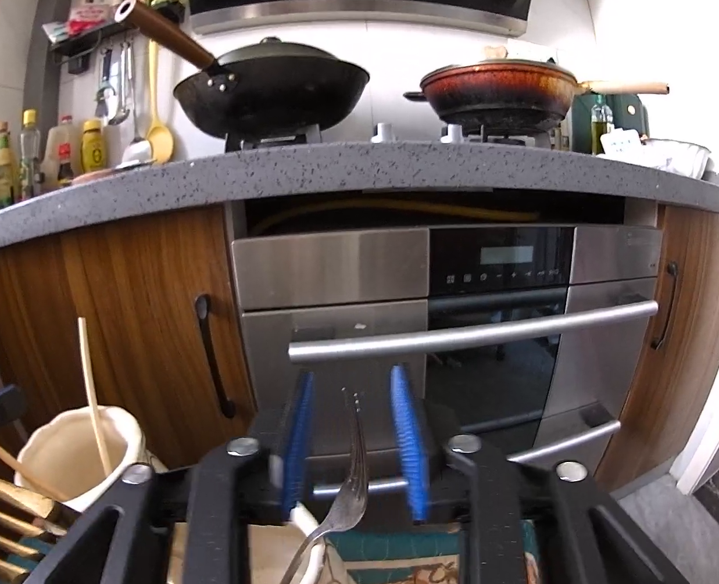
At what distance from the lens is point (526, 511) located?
6.4cm

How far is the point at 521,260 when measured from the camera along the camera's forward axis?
0.380 meters

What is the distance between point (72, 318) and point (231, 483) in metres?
0.425

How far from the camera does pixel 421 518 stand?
67 mm

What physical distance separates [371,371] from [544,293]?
0.753 feet

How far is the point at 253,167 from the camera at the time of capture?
291 millimetres

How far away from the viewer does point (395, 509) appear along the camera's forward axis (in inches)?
19.00

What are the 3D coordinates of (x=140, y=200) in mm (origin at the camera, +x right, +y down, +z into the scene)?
(-206, -86, 285)

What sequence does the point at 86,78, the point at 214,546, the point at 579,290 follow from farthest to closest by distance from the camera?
the point at 86,78, the point at 579,290, the point at 214,546

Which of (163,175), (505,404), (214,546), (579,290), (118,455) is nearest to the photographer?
(214,546)

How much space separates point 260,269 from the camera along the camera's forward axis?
349mm

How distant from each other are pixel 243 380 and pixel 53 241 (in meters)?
0.291

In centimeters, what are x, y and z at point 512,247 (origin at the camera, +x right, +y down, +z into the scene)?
(17.1, -4.9, 37.4)

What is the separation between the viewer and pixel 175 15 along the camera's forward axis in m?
0.627

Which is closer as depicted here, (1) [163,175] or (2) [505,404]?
(1) [163,175]

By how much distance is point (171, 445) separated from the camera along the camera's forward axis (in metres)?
0.406

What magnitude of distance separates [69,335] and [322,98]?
0.509 meters

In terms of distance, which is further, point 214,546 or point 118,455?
point 118,455

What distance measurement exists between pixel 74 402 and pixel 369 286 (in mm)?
449

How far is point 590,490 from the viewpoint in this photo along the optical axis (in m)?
0.058

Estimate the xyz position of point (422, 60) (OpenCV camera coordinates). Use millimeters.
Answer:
(168, -609, 789)

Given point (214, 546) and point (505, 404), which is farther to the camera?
point (505, 404)

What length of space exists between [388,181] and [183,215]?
204mm
